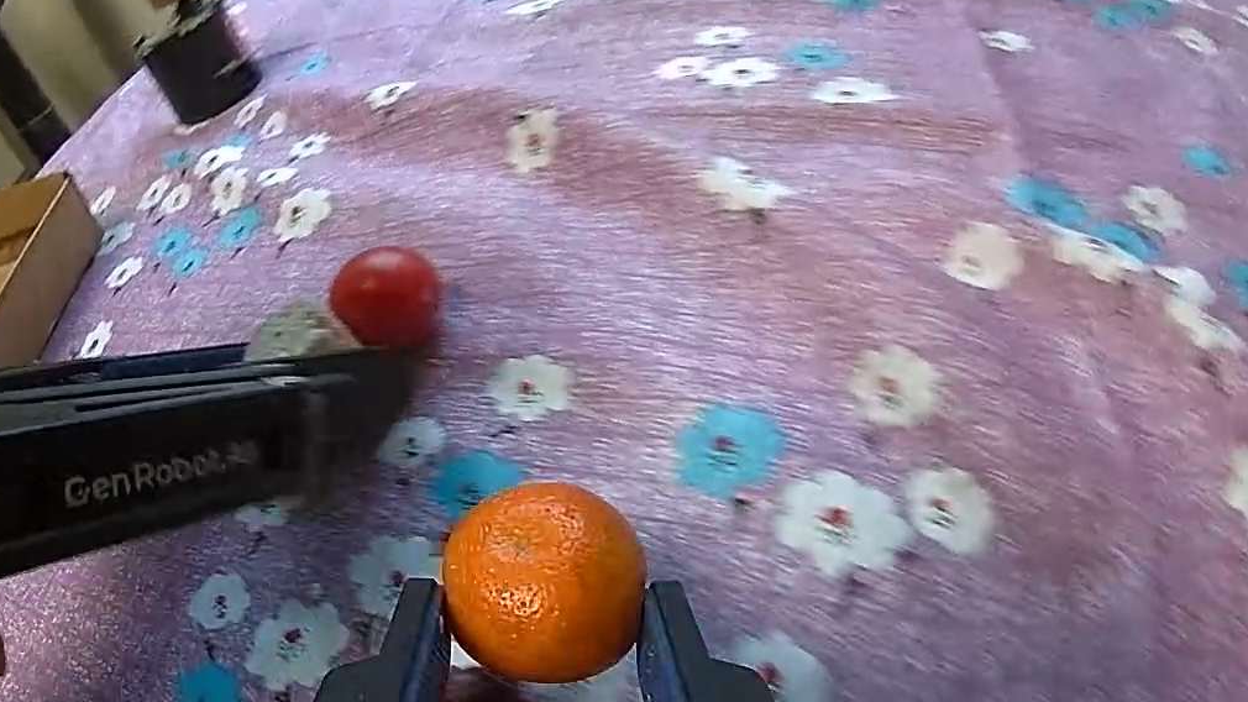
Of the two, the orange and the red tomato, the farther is the red tomato.
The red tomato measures 3.0 cm across.
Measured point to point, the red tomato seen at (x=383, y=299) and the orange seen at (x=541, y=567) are 11.0 cm apart.
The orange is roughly 3.1 cm across.
